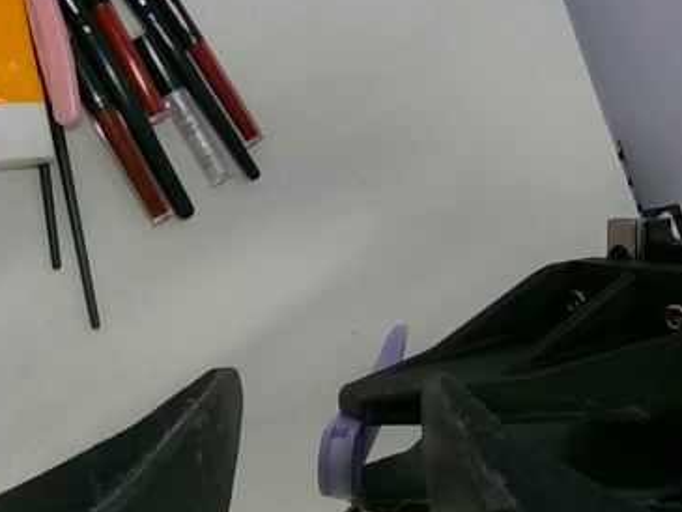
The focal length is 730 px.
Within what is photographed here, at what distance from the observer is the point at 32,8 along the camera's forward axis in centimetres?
36.7

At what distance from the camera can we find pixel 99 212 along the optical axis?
15.20 inches

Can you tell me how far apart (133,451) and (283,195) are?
36.6 cm

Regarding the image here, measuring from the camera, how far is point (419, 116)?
539 millimetres

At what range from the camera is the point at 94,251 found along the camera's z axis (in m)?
0.38

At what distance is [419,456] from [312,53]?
1.212ft

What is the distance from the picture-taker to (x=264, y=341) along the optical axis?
436 mm

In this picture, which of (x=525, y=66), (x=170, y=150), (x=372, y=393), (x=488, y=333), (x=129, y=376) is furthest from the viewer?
(x=525, y=66)

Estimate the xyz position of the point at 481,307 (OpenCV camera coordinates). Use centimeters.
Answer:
(10.7, 4.0, 55.6)

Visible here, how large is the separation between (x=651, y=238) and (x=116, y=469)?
15.1 cm

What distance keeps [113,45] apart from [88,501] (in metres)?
0.36

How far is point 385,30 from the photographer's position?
0.53 metres

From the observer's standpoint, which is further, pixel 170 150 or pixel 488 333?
pixel 170 150

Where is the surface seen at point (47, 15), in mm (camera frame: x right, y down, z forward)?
(-144, -117, 367)

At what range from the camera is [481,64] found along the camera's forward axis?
0.59 meters

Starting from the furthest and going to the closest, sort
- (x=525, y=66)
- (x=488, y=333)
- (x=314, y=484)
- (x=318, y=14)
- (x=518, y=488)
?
1. (x=525, y=66)
2. (x=318, y=14)
3. (x=314, y=484)
4. (x=488, y=333)
5. (x=518, y=488)

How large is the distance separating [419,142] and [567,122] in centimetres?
19.0

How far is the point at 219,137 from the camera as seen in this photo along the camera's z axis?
0.43 m

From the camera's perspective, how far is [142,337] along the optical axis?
15.40 inches

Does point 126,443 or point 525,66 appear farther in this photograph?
point 525,66

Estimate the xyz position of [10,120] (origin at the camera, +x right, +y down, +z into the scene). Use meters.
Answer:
(-0.155, -0.063, 0.348)

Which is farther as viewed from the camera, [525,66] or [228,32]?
[525,66]

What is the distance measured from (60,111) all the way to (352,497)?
0.29 metres
